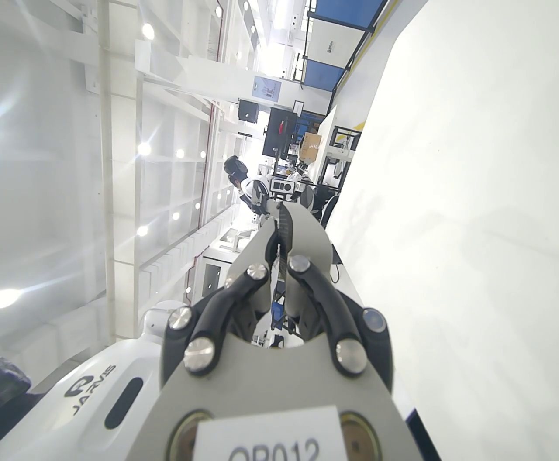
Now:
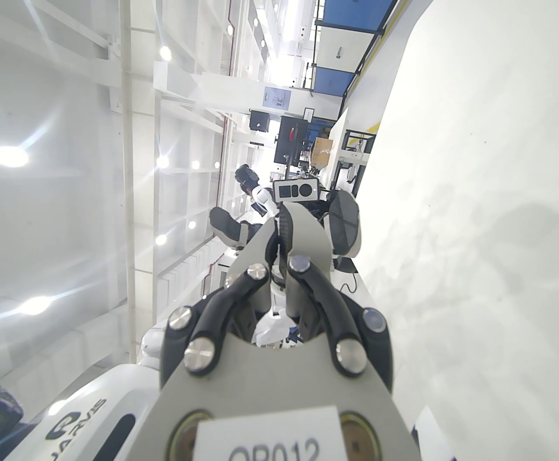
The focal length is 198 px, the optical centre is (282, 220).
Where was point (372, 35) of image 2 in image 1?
[362, 32]
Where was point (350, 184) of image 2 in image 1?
[336, 179]
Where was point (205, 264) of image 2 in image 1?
[189, 256]
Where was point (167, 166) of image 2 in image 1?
[149, 154]
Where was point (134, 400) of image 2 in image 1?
[140, 367]
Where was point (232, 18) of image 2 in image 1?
[221, 0]
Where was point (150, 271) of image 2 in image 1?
[130, 262]
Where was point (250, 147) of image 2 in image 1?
[237, 138]
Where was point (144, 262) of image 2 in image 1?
[124, 253]
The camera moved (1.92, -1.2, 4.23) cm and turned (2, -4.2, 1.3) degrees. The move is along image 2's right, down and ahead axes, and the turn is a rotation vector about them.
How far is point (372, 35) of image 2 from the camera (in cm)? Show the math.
In image 1: (362, 32)
Lens distortion: small
Without the rotation = (362, 32) rotated by (-2, 4.2, -1.3) degrees = (372, 37)
Parallax in y = 37 − 35 = 2 px, too small to triangulate
Depth ≈ 295.5 cm
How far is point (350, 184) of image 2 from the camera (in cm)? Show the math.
In image 1: (336, 179)
Lens distortion: small
Without the rotation = (336, 179) rotated by (-2, 4.2, -1.3) degrees = (351, 184)
Parallax in x = 351 − 350 = 1 px, too small to triangulate
Depth ≈ 276.9 cm
